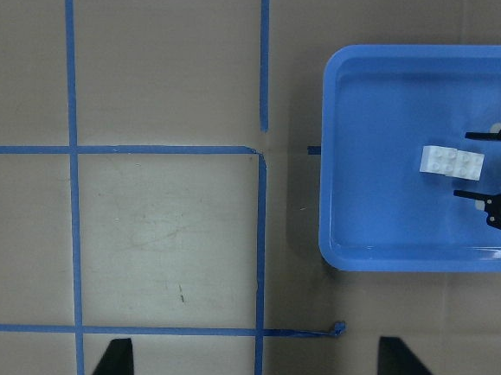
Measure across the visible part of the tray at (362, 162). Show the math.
Physical span ~ 26.5 cm
Opposite edges: (409, 45), (409, 271)
Apparent span = 271 - 45 = 226 px
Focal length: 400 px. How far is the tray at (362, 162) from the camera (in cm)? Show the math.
Distance from the camera = focal length * physical span / apparent span = 400 * 26.5 / 226 = 46.9 cm
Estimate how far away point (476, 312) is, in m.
0.520
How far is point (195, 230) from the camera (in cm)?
51.9
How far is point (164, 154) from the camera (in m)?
0.510
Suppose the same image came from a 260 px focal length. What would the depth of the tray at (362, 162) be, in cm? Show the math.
Distance from the camera = focal length * physical span / apparent span = 260 * 26.5 / 226 = 30.5 cm
